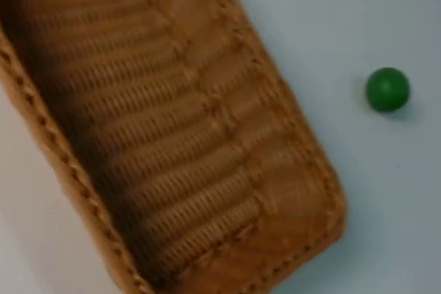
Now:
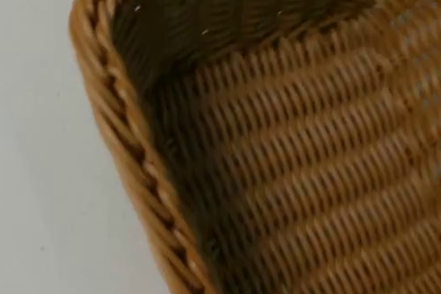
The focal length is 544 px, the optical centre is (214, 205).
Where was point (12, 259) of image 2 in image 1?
out of view
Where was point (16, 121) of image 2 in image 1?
out of view
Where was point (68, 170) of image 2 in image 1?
out of view
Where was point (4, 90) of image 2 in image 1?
out of view
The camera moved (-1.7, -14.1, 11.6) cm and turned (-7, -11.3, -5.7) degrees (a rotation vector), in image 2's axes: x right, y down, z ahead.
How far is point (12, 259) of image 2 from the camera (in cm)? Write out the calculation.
In image 1: out of view, so can't triangulate
Depth by eye ≈ 22.8 cm
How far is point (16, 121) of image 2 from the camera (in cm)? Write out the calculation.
In image 1: out of view, so can't triangulate
Depth by eye ≈ 23.5 cm
